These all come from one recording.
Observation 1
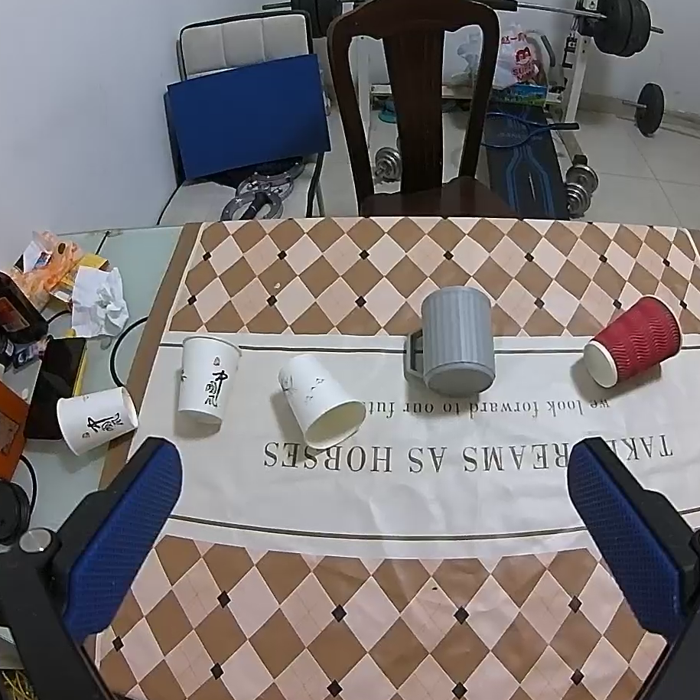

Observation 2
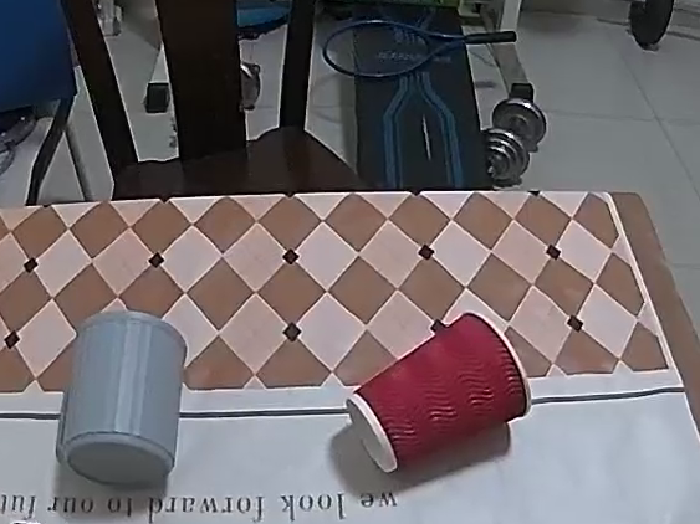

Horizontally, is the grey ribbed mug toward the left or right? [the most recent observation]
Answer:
Left.
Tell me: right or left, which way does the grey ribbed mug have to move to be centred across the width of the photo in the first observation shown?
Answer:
Left.
